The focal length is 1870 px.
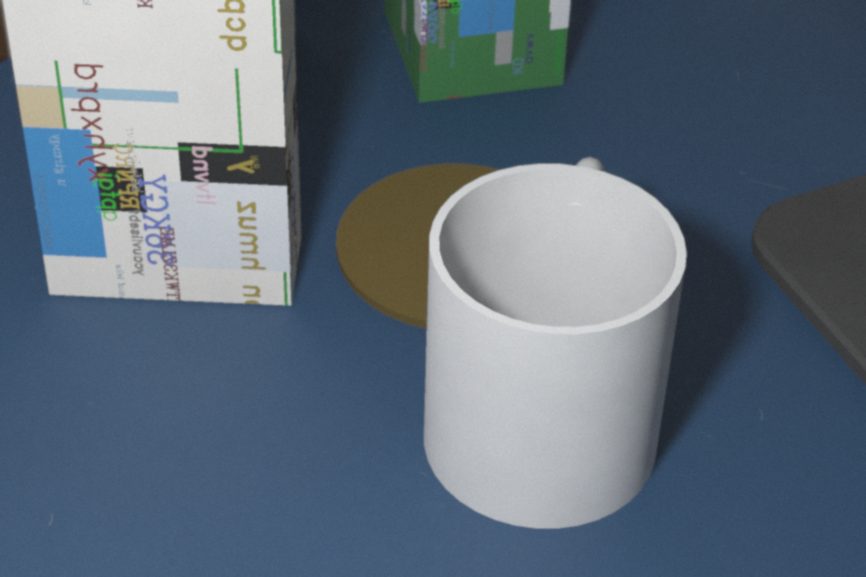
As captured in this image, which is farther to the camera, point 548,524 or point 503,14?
point 503,14

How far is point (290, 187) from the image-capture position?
678 millimetres

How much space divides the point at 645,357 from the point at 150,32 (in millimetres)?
197

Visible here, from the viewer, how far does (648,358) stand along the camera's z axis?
1.937 feet

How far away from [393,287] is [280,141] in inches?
3.37

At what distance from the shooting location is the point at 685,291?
71.7cm

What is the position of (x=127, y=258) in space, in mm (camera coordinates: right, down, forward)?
(-113, -11, 692)

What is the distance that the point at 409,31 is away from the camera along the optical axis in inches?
31.46

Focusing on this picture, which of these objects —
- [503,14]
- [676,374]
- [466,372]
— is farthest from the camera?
[503,14]

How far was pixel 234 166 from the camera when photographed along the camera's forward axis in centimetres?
66.0

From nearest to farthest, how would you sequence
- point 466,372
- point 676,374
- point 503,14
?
point 466,372, point 676,374, point 503,14

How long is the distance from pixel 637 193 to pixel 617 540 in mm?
117

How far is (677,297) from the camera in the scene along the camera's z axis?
0.589 meters

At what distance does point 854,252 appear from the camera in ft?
2.365

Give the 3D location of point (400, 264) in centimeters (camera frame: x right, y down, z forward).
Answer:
(-1.3, -0.9, 71.9)

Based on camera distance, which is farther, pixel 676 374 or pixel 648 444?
pixel 676 374

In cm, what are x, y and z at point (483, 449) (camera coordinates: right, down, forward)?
(1.7, 5.3, 61.1)

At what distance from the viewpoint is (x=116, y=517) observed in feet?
2.060

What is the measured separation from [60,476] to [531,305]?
0.575 ft

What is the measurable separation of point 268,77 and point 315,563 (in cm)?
16.5

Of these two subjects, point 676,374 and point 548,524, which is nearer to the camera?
point 548,524

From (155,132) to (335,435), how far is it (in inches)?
4.87

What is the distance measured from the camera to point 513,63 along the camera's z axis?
79.7 cm
